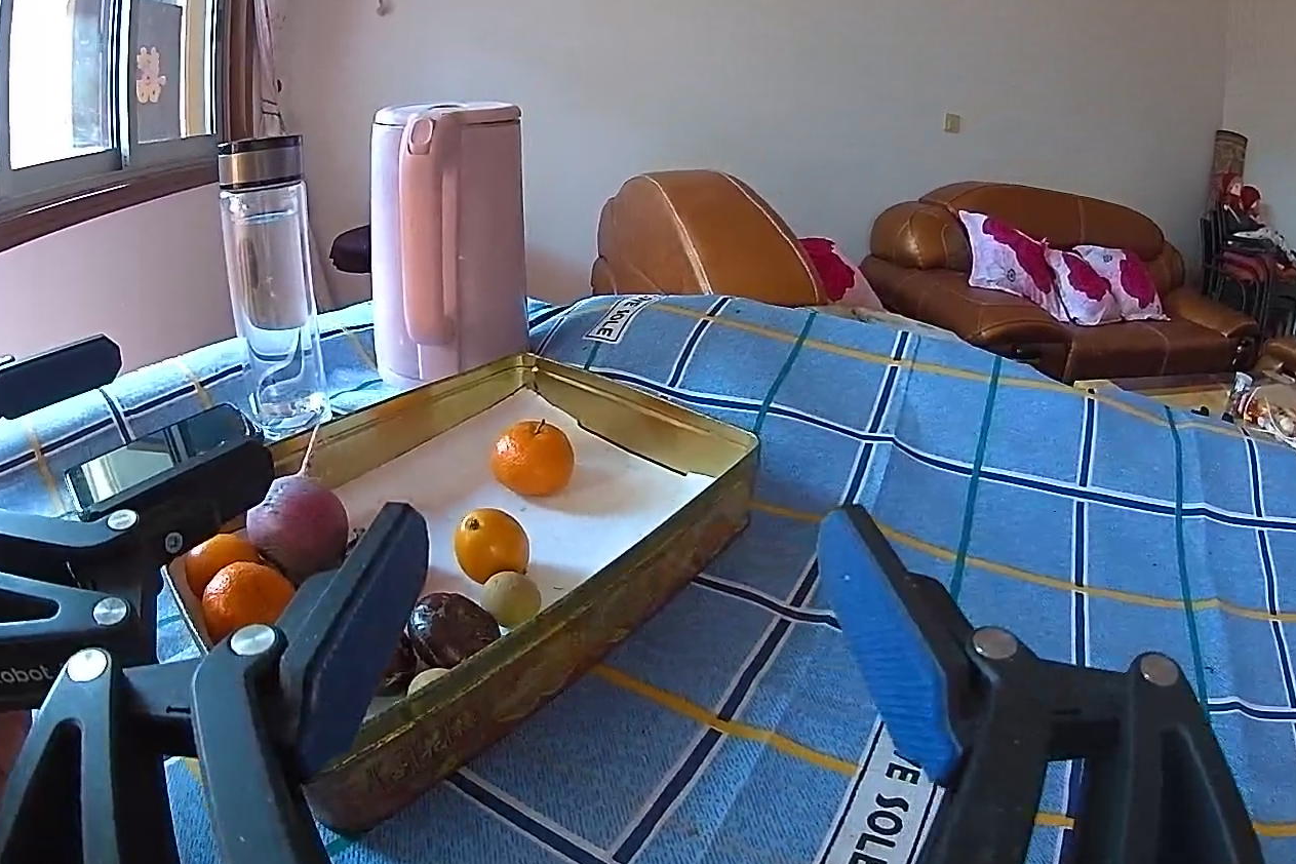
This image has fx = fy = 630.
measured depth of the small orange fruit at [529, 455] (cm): 34
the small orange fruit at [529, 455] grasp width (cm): 5
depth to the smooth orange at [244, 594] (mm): 207
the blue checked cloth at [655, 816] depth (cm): 17
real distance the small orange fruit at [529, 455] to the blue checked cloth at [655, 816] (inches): 8
